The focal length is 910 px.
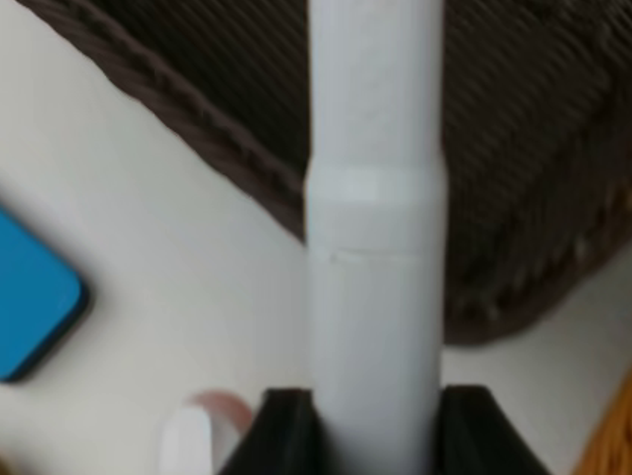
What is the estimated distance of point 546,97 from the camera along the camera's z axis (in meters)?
0.393

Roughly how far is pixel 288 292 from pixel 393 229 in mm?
273

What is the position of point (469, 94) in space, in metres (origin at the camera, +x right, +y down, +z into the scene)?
(0.067, -0.062, 0.396)

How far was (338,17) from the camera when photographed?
9.3 cm

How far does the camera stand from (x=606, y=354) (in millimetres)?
361

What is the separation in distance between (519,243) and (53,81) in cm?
21.0

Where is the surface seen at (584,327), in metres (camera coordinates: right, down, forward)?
(0.107, 0.036, 0.363)

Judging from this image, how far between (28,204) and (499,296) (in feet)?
0.670

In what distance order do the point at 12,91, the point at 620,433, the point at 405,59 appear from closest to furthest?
the point at 405,59 < the point at 620,433 < the point at 12,91

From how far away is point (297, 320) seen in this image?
0.366m

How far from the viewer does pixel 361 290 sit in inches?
4.01

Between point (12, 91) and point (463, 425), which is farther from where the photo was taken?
point (12, 91)

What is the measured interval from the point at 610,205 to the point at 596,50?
13.1 cm

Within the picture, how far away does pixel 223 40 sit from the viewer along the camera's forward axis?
415mm

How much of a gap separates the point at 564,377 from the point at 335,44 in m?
0.290

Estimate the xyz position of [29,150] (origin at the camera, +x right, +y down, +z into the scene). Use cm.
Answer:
(-12.1, -3.7, 39.2)

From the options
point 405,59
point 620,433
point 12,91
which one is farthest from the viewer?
point 12,91

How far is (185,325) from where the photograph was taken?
0.368 meters

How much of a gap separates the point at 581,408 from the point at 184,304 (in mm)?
161

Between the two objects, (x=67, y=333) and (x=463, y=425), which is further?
(x=67, y=333)

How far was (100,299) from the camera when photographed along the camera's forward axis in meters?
0.373

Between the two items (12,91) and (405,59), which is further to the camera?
(12,91)

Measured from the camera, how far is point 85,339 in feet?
1.208
